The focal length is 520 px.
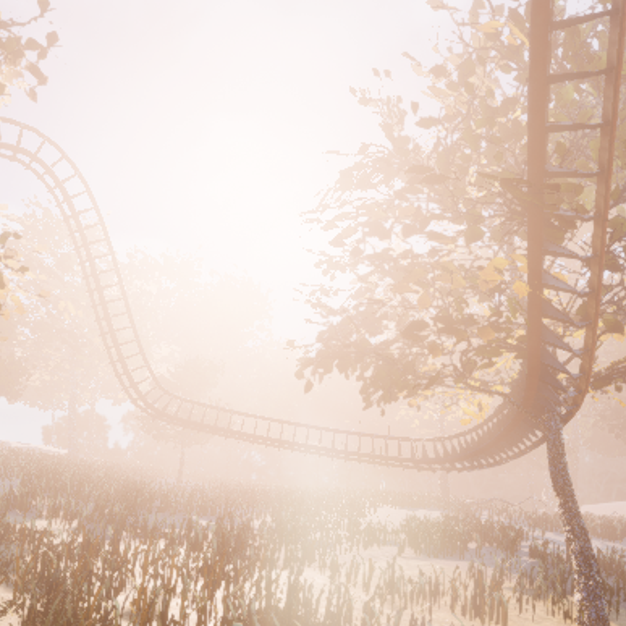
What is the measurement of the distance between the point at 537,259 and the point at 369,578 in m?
10.4

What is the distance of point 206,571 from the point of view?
42.6ft

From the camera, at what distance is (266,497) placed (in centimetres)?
3642

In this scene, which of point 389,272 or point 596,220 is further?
point 389,272

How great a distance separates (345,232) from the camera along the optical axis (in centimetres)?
1508

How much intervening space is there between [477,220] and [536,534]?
28.5 metres

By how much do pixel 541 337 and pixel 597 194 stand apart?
4096 mm

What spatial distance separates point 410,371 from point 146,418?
1267 inches

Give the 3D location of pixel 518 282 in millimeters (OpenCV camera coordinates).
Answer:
(4948, -618, 12865)

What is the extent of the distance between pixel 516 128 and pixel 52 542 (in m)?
20.6

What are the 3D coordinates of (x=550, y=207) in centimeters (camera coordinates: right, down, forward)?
(531, -222, 1221)

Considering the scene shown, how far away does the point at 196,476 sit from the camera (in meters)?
55.6

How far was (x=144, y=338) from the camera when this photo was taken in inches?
2128

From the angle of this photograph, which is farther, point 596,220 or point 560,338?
point 560,338

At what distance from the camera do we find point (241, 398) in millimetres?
75449

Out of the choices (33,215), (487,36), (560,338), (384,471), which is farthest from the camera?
(384,471)

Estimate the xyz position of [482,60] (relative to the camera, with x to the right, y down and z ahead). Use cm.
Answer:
(464, -671, 1555)

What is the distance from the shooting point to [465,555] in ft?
75.2

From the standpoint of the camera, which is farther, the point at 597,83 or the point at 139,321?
the point at 139,321

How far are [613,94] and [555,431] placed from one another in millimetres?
9932

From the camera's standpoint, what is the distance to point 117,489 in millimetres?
29802

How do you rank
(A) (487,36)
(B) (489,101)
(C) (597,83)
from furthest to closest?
(B) (489,101) → (A) (487,36) → (C) (597,83)

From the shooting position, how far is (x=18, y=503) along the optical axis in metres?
21.3
